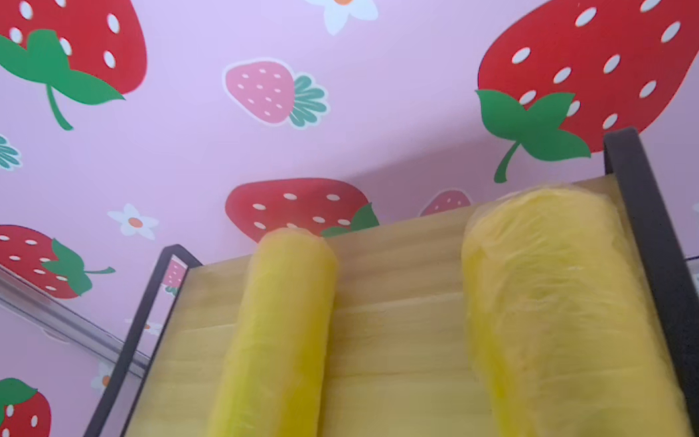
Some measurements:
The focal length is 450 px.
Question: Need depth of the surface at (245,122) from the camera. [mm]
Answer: 452 millimeters

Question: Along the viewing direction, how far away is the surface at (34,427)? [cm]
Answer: 66.5 centimeters

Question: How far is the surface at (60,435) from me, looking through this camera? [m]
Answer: 0.694 meters

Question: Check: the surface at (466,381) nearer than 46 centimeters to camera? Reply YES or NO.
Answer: YES

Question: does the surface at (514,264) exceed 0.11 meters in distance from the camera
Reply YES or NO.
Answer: YES

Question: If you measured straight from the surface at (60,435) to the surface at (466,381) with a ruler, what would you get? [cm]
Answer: 76.9 centimeters

